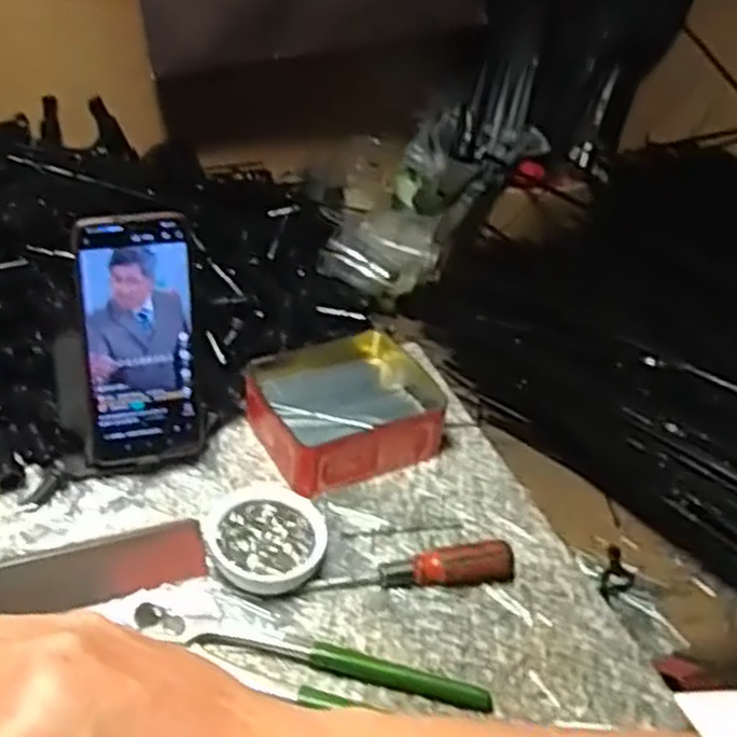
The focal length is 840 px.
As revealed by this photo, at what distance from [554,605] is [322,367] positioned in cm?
24.1

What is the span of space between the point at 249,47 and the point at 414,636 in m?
0.47

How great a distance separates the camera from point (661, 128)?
0.91 m

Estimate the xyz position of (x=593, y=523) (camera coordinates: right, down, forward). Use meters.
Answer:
(0.153, 0.110, 0.641)

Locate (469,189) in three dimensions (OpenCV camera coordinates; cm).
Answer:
(8.4, -16.2, 78.9)

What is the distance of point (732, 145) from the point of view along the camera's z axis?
0.83 meters

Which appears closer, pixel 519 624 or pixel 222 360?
pixel 519 624

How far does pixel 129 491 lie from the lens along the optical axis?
57.3 cm

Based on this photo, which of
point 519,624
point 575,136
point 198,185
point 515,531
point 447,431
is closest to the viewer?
point 519,624

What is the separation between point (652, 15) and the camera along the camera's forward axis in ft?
2.97

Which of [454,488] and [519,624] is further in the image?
[454,488]

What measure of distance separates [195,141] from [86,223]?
32.6 cm

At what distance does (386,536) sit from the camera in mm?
575

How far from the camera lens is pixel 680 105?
2.923ft

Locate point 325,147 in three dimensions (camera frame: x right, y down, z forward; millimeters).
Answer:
(-49, -230, 876)

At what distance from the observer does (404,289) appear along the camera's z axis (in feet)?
2.80

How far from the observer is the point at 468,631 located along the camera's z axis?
20.63 inches

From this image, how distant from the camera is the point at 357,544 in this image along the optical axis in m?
0.56

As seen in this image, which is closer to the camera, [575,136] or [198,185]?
[198,185]

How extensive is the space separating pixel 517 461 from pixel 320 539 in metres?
0.21

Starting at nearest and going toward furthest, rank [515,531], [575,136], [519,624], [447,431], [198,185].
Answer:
[519,624], [515,531], [447,431], [198,185], [575,136]

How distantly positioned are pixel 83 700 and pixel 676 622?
49.2 cm
